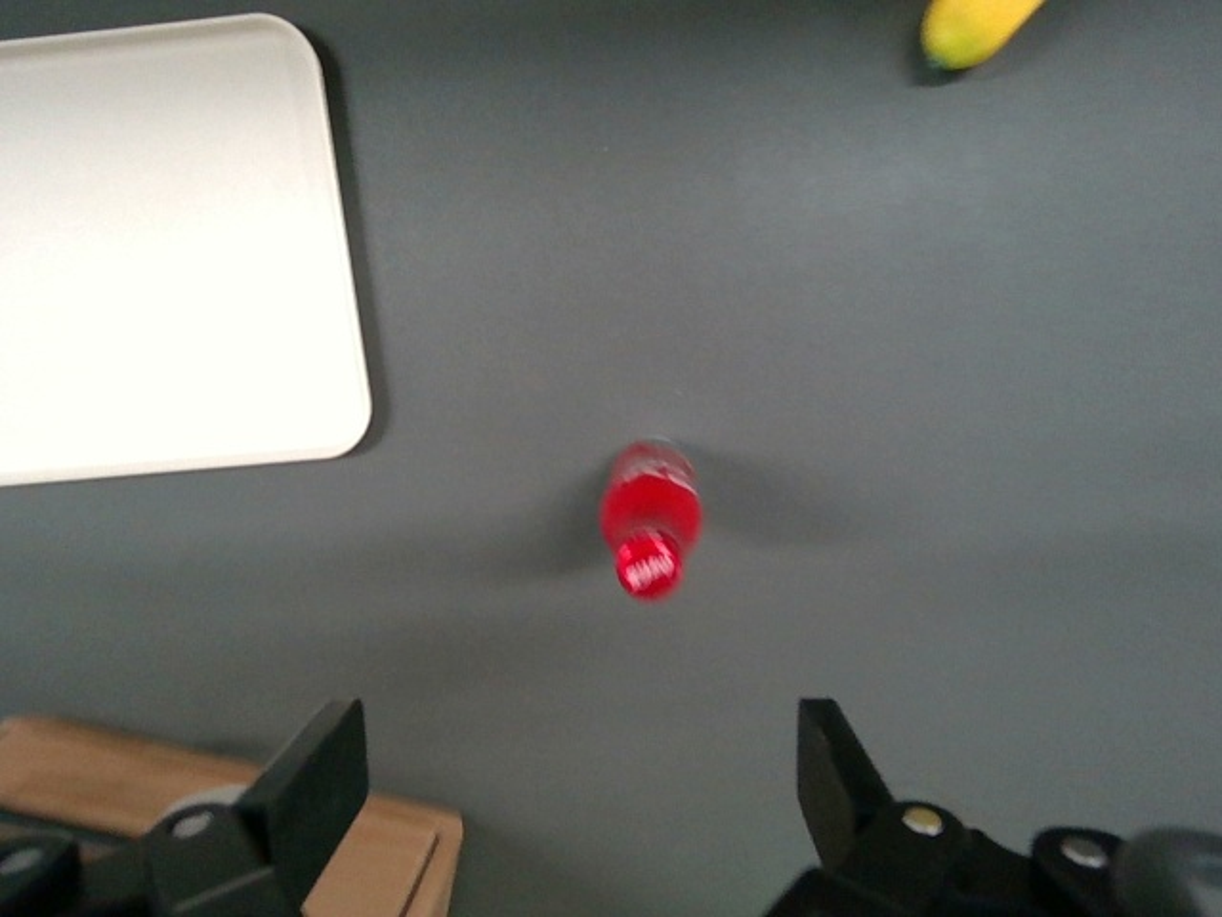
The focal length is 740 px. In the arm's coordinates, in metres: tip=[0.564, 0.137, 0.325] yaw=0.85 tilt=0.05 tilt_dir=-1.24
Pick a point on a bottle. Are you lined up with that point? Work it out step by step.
Bottle: at (650, 516)
Where the gripper would land: (612, 498)
Offset right in the picture ≈ 0.017 m
Offset up in the picture ≈ -0.001 m
Picture right, in the arm's axes = (cos(yaw), sin(yaw)) = (cos(0.85), sin(0.85)) = (0.660, 0.751)
Picture up, in the arm's axes = (-sin(yaw), cos(yaw)) = (-0.751, 0.660)
Move = offset right · picture right + offset up · picture up = 0.017 · (0.660, 0.751) + (-0.001) · (-0.751, 0.660) = (0.012, 0.012) m
New position = tip + move = (0.564, 0.137) + (0.012, 0.012) = (0.576, 0.149) m
Length of the move = √(0.012² + 0.012²) = 0.017 m
Lined up (within 0.02 m)? 0.017 < 0.02, so yes
